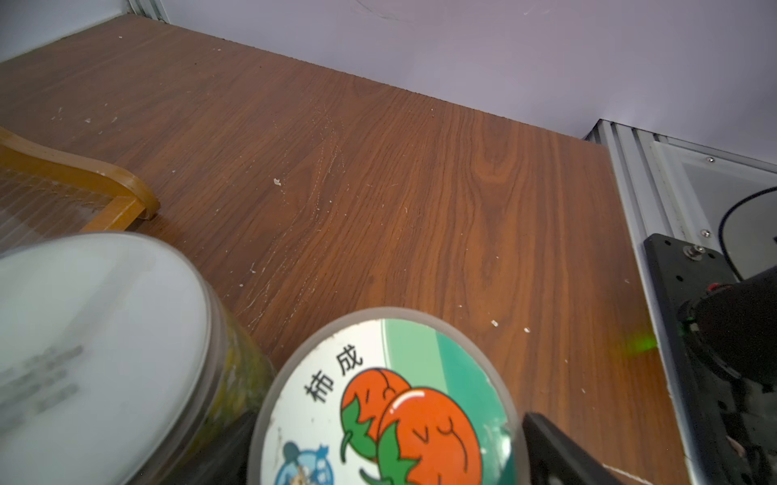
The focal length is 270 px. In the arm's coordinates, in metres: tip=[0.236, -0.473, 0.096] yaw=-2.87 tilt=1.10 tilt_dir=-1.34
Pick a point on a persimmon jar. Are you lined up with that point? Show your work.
Persimmon jar: pixel (387, 403)
Where the gripper would land if lowered vertically: (389, 417)
Offset right in the picture ~ -0.003 m
Offset up in the picture ~ 0.000 m
Picture right, in the arm's axes = (cos(yaw), sin(yaw)) = (cos(-2.87), sin(-2.87)) = (-0.963, -0.268)
Picture up, in the arm's axes = (-sin(yaw), cos(yaw)) = (0.268, -0.963)
Move = offset right * picture right + offset up * picture up = -0.003 * (-0.963, -0.268) + 0.000 * (0.268, -0.963) = (0.003, 0.001) m
New position = tip + move = (0.236, -0.473) + (0.003, 0.001) = (0.239, -0.472) m
Distance to move = sqrt(0.003**2 + 0.001**2) = 0.003 m
Lined up (within 0.02 m)? 0.003 < 0.02, so yes
